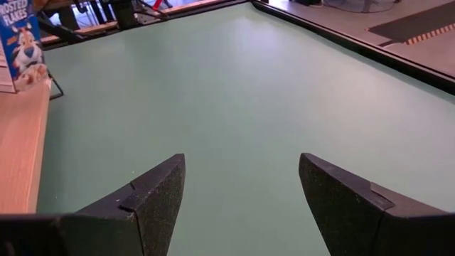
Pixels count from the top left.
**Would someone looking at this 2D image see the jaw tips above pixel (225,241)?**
yes

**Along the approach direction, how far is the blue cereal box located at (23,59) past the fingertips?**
20.6 centimetres

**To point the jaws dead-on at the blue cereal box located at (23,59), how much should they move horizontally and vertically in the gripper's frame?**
left by 26.5 centimetres; up by 3.3 centimetres

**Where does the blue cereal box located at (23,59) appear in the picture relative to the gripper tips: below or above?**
above

